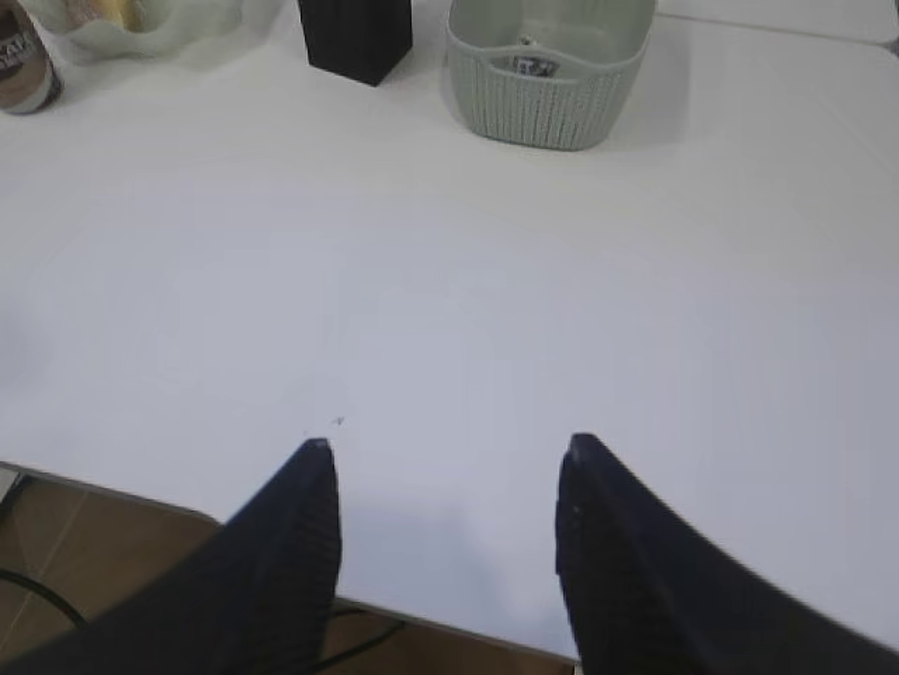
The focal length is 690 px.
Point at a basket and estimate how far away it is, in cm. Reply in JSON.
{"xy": [548, 106], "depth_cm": 51.7}
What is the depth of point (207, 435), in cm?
41.8
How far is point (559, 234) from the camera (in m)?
0.511
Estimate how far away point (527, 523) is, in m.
0.386
